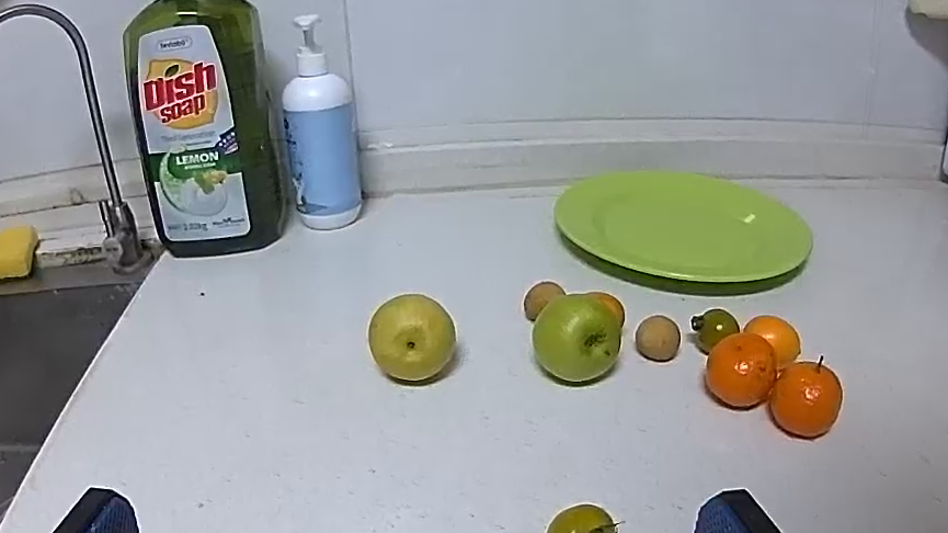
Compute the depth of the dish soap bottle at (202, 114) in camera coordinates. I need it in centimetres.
Approximately 50.6cm.
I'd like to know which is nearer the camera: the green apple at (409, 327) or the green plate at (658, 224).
The green apple.
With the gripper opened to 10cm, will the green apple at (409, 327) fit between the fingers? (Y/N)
Y.
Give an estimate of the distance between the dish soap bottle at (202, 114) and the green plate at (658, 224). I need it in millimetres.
Approximately 395mm.
